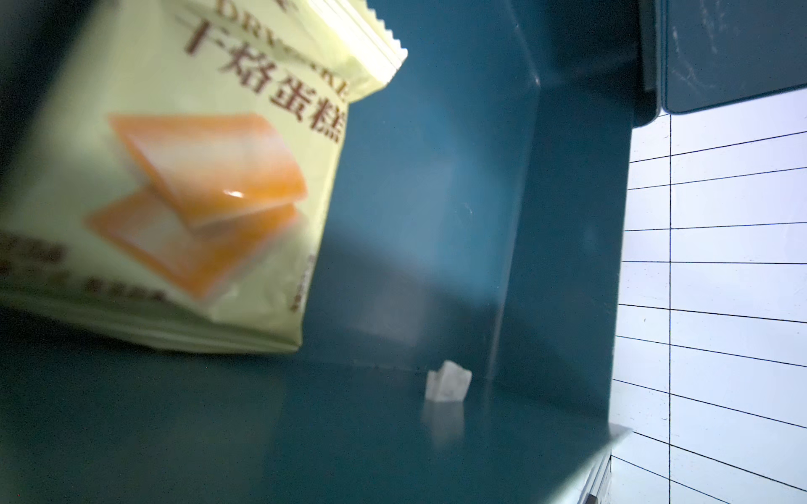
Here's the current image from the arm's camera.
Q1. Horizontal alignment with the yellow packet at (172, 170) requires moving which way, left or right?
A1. Left

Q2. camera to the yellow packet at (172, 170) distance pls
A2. 0.053 m

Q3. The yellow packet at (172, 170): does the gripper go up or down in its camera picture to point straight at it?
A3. Up

